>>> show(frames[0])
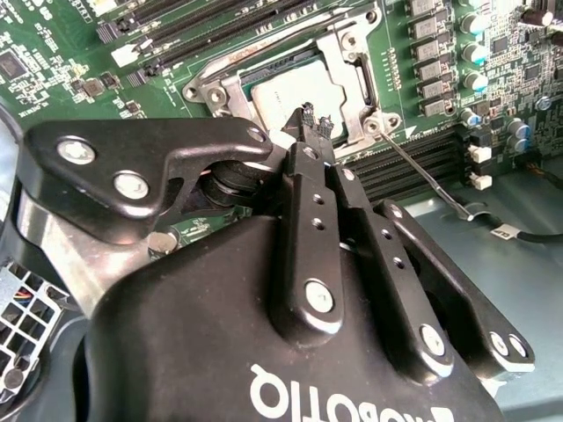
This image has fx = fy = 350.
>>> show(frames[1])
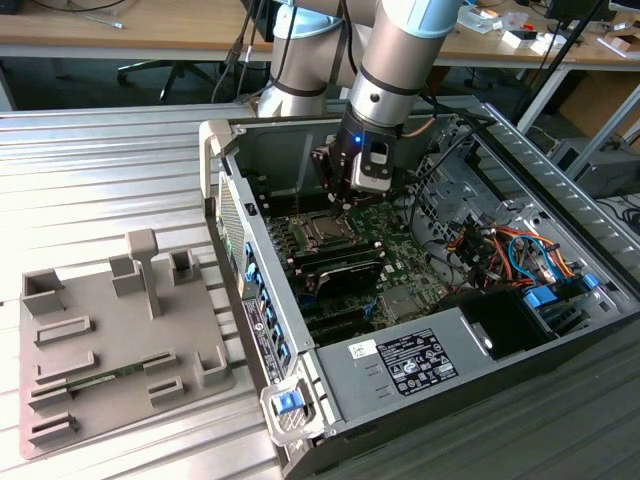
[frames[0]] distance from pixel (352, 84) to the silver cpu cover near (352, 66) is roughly 9 millimetres
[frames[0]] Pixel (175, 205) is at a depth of 101 millimetres.
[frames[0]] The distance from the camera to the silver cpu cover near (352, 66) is 166 millimetres.
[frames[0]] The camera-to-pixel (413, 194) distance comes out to 222 millimetres.
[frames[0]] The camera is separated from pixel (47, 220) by 72 millimetres.
